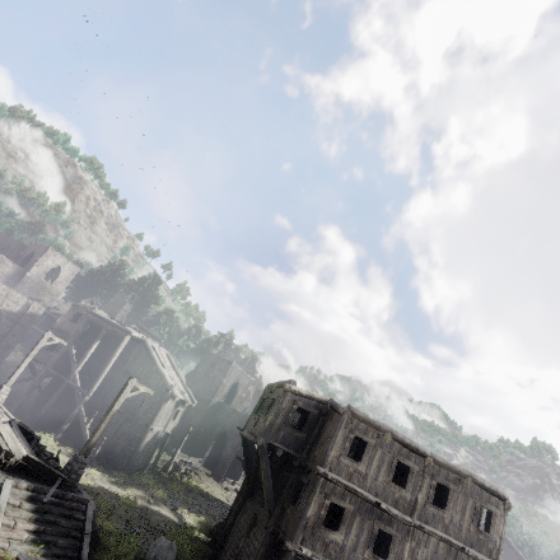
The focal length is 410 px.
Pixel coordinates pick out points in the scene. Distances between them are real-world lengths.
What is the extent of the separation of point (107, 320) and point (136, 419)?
869 cm

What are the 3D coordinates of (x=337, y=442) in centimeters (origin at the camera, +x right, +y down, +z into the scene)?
(258, 701, 1836)

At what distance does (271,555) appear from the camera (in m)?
18.5

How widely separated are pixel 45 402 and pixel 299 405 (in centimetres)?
2630

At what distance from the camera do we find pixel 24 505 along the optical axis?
51.1ft

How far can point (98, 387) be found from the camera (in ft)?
119

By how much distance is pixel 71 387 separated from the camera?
36619 millimetres

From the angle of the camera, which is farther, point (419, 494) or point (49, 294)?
point (49, 294)

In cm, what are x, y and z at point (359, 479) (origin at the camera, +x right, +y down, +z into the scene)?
(347, 849, 1820)

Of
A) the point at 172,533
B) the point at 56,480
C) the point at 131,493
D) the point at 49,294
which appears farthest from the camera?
the point at 49,294

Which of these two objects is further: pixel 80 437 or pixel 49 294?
pixel 49 294

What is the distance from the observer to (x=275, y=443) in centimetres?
1966

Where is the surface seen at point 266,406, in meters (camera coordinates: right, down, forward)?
(-0.64, 6.58, 22.11)

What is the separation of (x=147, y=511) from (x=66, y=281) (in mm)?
47481

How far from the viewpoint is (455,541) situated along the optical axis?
18.4 metres

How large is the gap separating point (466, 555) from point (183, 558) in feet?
44.7

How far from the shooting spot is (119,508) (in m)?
25.5

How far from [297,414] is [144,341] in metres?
18.3

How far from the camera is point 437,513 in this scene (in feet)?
61.0

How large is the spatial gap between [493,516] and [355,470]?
7.04m

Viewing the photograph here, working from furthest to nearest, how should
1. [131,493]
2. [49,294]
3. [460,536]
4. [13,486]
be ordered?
[49,294] > [131,493] > [460,536] > [13,486]

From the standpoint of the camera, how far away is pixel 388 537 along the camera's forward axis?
711 inches

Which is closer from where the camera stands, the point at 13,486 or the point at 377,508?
the point at 13,486
